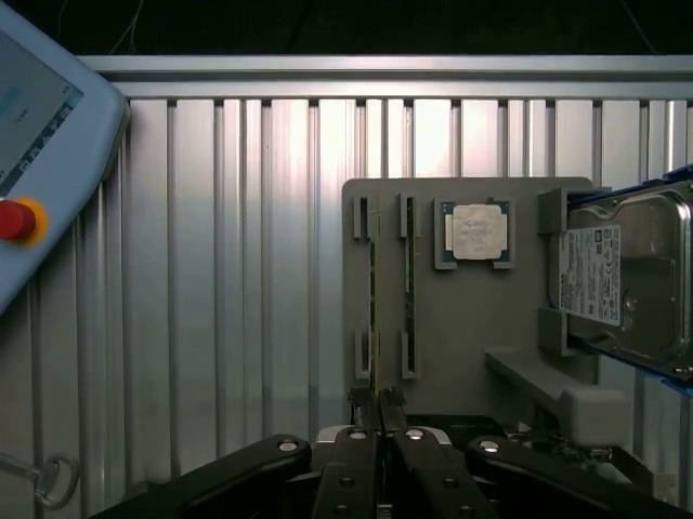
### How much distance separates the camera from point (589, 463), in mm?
277 mm

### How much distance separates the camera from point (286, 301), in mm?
359 mm

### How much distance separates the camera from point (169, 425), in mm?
362 mm

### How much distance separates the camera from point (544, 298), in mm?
349 mm

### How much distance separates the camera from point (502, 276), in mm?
349 mm

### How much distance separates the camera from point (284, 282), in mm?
358 mm

